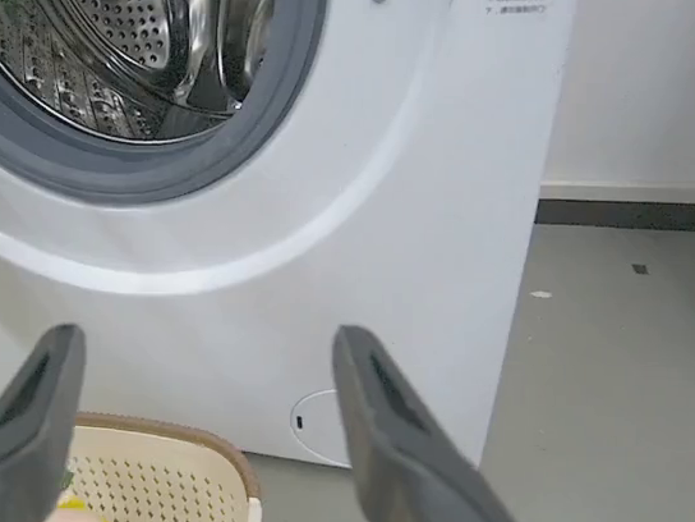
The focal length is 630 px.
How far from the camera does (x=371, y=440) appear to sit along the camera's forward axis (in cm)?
8.9

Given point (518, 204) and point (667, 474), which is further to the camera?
point (667, 474)

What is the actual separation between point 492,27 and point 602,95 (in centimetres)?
57.7

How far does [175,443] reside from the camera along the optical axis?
49.7cm

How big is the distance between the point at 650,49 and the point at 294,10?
2.006 feet

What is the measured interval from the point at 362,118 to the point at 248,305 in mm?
174

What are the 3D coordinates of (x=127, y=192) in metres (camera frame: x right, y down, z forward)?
(-0.174, -0.056, 0.483)

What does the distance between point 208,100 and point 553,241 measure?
529mm

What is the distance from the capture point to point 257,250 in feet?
1.621

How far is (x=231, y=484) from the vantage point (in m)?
0.491

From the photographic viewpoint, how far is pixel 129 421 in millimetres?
502

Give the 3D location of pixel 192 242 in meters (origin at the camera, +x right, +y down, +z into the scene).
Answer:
(-0.125, -0.016, 0.500)

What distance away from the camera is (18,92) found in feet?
1.698

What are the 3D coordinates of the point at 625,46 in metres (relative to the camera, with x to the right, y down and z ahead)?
(0.322, -0.253, 0.856)

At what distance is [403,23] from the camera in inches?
15.47

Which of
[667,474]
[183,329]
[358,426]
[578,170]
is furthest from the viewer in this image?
[578,170]

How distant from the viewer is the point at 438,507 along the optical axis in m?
0.079

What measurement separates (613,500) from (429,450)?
63.2 centimetres

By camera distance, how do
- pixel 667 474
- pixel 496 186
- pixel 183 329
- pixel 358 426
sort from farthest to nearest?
pixel 667 474, pixel 183 329, pixel 496 186, pixel 358 426

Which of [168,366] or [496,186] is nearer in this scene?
[496,186]

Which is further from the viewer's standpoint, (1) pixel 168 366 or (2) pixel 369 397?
(1) pixel 168 366

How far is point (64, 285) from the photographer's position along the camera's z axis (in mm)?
521

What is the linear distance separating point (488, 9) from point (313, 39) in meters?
0.100
